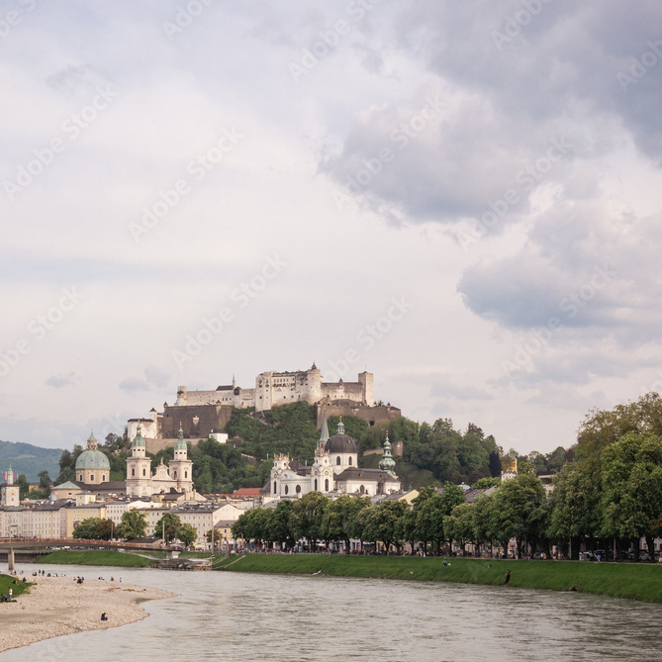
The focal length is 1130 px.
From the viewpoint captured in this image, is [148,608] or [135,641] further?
[148,608]

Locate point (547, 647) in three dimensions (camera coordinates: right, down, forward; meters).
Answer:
(9.08, 13.30, 47.63)

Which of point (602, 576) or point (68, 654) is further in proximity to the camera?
point (602, 576)

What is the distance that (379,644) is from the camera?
49.5 metres

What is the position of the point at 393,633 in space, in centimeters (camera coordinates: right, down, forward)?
(297, 1450, 5395)

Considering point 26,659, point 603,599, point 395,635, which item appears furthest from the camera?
point 603,599

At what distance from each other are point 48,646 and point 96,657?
5118 mm

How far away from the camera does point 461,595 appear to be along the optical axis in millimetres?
79973

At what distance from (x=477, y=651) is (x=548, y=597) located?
29308 mm

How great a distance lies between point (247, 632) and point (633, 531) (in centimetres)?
3102

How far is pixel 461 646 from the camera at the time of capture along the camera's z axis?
159 feet

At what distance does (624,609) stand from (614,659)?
20.8 metres

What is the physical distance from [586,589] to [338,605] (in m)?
16.8

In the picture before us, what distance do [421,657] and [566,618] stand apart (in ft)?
54.5

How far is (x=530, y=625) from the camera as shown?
56.5 m

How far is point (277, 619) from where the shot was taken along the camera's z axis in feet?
207

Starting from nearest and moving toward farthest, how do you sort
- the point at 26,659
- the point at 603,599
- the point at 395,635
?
the point at 26,659
the point at 395,635
the point at 603,599

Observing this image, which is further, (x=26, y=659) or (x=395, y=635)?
(x=395, y=635)

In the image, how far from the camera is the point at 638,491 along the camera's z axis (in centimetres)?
7612

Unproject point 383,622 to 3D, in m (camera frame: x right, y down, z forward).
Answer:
(2.76, 15.45, 59.62)

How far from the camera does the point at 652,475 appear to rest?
75.9 metres

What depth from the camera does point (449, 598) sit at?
77360 mm

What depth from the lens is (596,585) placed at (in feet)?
246
